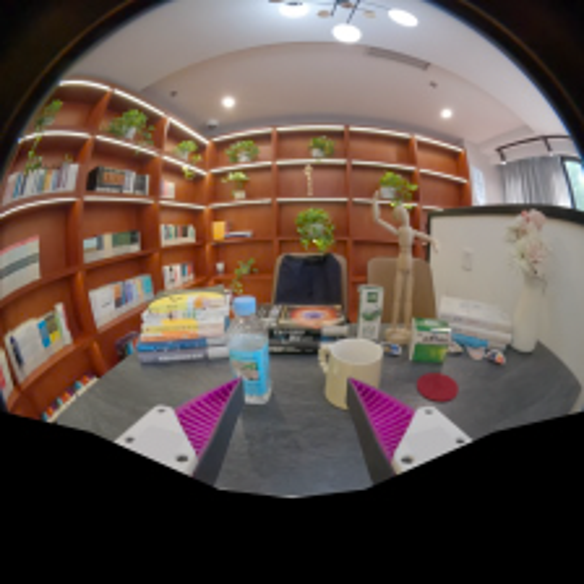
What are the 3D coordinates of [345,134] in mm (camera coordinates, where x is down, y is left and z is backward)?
(-1711, -568, -2010)

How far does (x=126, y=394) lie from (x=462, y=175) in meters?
3.31

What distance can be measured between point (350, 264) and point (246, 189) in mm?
1485

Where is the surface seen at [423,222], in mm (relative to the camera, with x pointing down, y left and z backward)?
(-759, -1456, -2167)

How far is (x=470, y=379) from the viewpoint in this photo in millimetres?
357

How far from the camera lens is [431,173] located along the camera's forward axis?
196.0cm

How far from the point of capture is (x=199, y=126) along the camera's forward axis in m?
1.98

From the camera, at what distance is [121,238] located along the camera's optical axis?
4.709 feet

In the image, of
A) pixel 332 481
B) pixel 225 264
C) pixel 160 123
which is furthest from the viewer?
pixel 225 264

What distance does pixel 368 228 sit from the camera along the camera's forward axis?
2.39m

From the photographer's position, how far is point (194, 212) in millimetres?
2511

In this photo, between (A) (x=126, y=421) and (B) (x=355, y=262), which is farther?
(B) (x=355, y=262)

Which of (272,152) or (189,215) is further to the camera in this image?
(189,215)

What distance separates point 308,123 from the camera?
2055 mm

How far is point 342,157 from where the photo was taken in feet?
7.16

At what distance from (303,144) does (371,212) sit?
1102 millimetres

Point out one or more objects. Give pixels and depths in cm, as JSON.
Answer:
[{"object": "grey table", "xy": [288, 439], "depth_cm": 28.3}]

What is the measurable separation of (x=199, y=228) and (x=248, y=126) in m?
1.39
